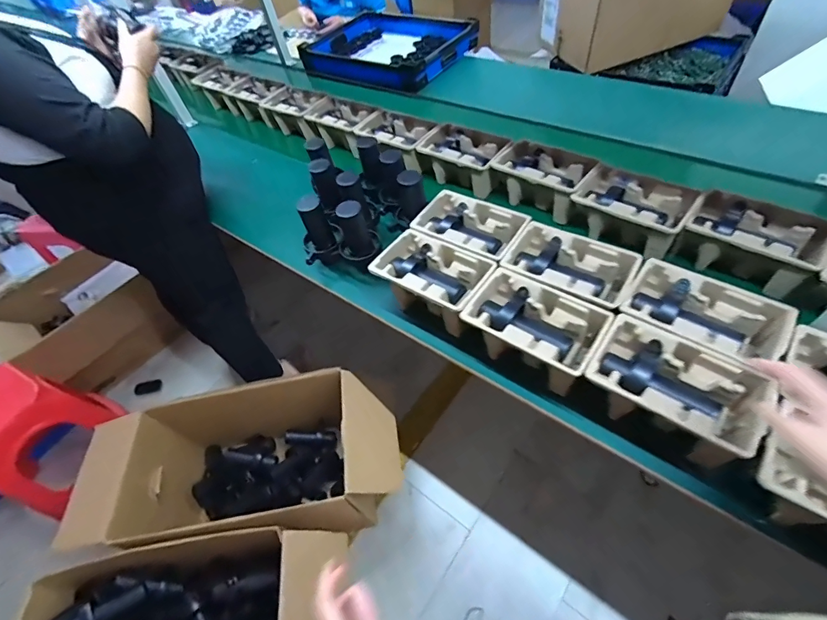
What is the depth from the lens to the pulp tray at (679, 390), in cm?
61.4
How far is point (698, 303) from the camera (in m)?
0.647
